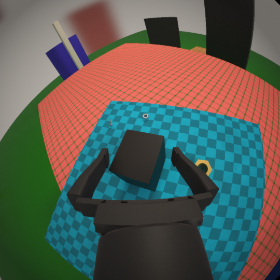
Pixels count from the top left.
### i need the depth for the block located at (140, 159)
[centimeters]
Roughly 15.8 cm

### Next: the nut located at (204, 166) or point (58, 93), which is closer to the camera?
The nut located at (204, 166)

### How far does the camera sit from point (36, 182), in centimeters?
Roughly 116.5 cm

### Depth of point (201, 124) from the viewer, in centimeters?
Roughly 25.4 cm

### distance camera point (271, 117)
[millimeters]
Roughly 212 mm

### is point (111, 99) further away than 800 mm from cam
No

